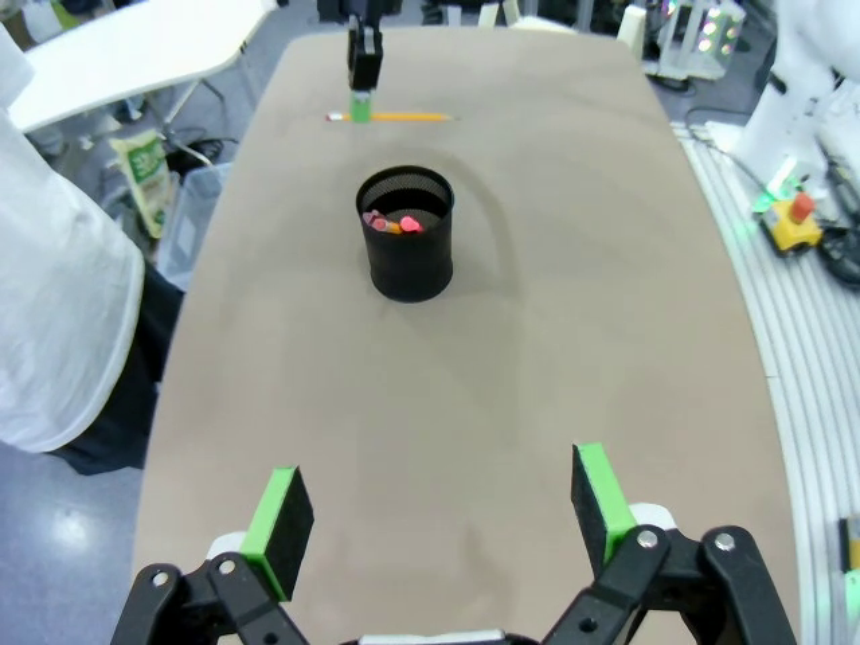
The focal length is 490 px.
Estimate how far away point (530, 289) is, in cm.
46.6
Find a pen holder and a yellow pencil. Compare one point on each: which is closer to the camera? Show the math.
Pen holder: pixel (410, 262), depth ≈ 40.9 cm
Yellow pencil: pixel (332, 114), depth ≈ 60.9 cm
Compare the depths: 40.9 < 60.9
Answer: pen holder
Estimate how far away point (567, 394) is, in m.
0.413
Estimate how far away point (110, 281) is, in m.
0.555
